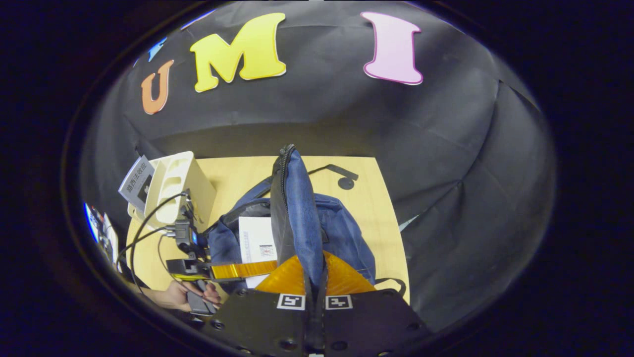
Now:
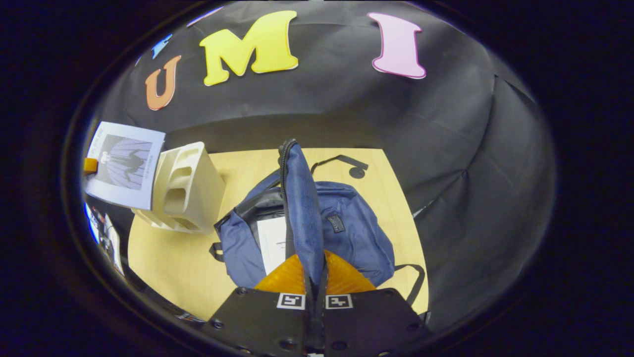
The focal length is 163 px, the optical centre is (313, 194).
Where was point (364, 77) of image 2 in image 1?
[355, 83]
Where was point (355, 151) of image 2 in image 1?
[346, 160]
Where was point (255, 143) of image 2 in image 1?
[246, 149]
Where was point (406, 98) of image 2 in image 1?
[401, 105]
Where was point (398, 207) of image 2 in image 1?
[385, 219]
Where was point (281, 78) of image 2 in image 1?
[269, 85]
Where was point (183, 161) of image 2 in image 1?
[174, 169]
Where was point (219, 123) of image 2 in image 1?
[210, 130]
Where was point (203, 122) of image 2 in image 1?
[195, 129]
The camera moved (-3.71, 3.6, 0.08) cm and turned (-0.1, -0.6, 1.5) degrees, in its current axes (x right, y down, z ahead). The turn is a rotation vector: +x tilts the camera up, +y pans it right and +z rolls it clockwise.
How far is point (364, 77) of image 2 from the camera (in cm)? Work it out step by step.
In image 1: (355, 83)
Lens distortion: too large to triangulate
Depth ~ 34.0 cm
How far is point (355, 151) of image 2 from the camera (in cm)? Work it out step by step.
In image 1: (346, 160)
Lens distortion: too large to triangulate
Depth ~ 61.6 cm
